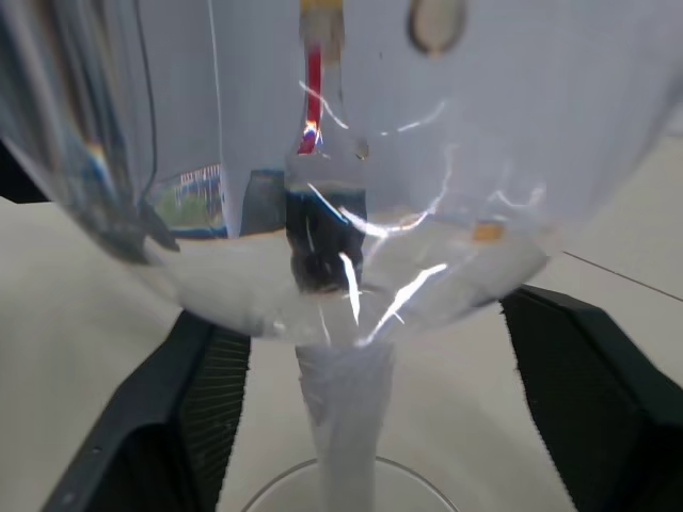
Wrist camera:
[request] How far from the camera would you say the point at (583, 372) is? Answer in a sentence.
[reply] The camera is 6.9 cm from the point at (583, 372).
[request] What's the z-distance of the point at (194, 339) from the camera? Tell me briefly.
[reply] Roughly 6.8 cm.
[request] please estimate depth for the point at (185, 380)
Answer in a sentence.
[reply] I'd estimate 6.2 cm.
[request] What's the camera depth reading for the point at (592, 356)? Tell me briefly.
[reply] 6.7 cm, roughly.
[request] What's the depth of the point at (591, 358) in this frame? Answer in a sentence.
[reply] The depth is 6.7 cm.
